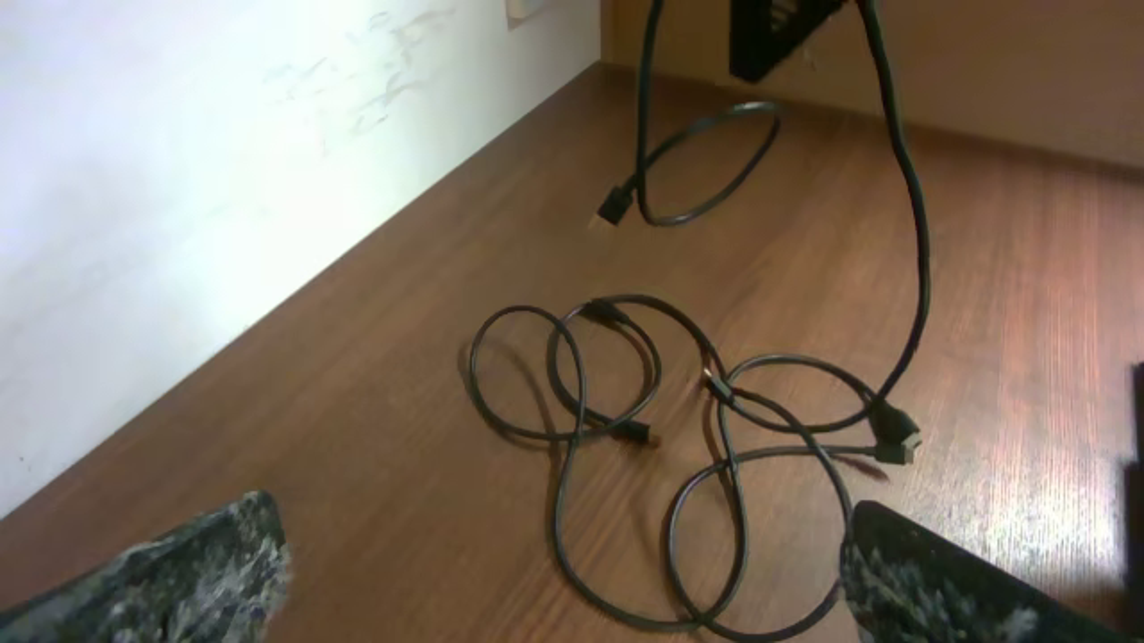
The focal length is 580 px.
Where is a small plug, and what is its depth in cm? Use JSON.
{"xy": [901, 438], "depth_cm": 44.7}
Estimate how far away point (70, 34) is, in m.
0.389
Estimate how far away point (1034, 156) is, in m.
0.727
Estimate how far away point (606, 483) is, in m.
0.449
